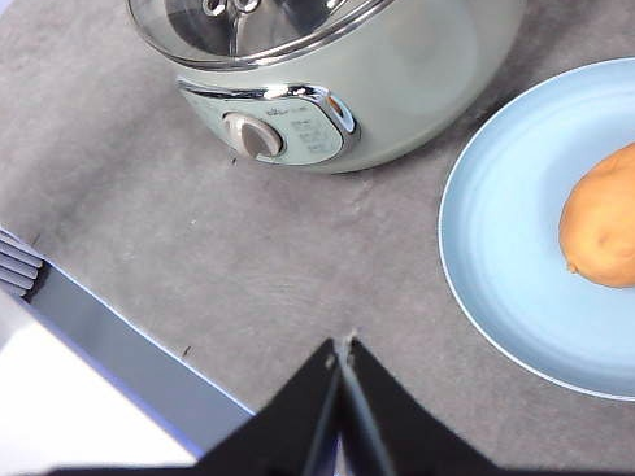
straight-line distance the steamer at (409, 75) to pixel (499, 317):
14.8 cm
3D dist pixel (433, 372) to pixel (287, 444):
27.5 cm
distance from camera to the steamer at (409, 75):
33.1 cm
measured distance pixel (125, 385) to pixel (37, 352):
9.4 cm
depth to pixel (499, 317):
33.3 cm
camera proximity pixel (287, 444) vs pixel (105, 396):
pixel (287, 444)
